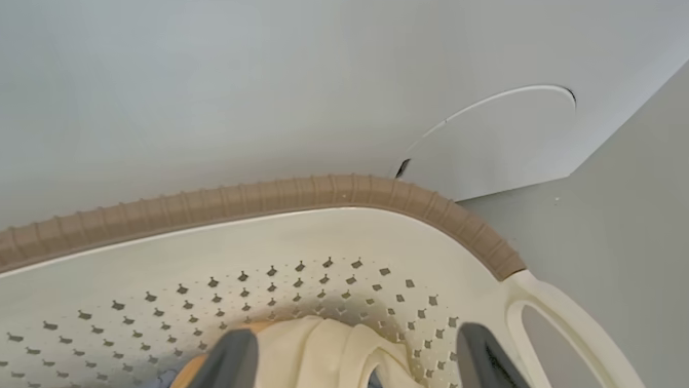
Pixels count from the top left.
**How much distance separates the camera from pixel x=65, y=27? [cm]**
12.5

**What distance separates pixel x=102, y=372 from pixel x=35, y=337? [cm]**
3.7

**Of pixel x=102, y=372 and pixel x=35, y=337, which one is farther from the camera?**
pixel x=102, y=372

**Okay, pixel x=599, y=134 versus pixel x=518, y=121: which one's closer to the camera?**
pixel x=518, y=121

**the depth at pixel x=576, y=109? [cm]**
26.4

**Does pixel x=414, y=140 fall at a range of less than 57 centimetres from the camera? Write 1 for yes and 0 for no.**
1

